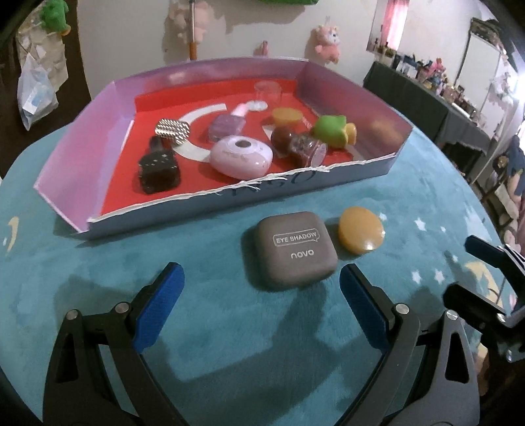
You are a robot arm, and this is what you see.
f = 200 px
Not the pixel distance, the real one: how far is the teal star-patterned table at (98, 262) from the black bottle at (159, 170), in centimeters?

8.8 cm.

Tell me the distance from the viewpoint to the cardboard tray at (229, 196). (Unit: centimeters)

12.5 cm.

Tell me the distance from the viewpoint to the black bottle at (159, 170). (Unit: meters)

0.141 m.

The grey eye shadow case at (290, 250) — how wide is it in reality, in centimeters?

4.8 cm.

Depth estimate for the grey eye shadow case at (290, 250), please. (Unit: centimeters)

11.7 cm.

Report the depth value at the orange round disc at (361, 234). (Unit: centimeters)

12.5 cm.

